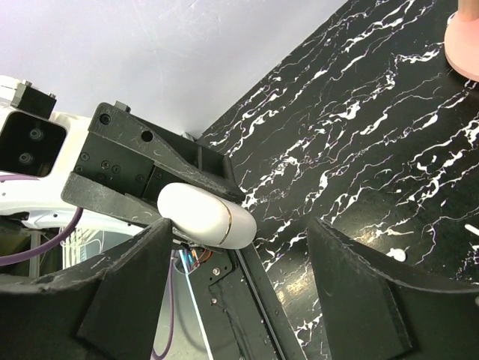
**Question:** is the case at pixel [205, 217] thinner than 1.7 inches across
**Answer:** Yes

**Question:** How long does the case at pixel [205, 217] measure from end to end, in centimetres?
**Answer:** 5.6 centimetres

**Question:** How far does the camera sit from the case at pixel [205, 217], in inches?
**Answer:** 5.6 inches

